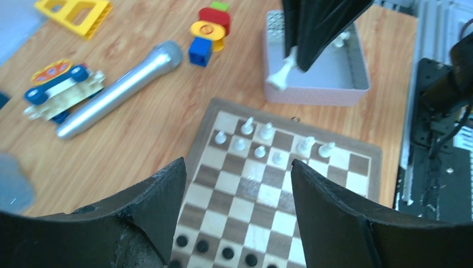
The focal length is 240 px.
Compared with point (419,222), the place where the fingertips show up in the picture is higher.
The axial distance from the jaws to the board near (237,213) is 0.046 meters.
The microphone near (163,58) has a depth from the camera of 0.403 meters.
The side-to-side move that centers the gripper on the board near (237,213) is 0.003 meters left.
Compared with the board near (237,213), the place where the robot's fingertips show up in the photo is higher.
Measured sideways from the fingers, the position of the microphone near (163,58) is 0.130 meters left.
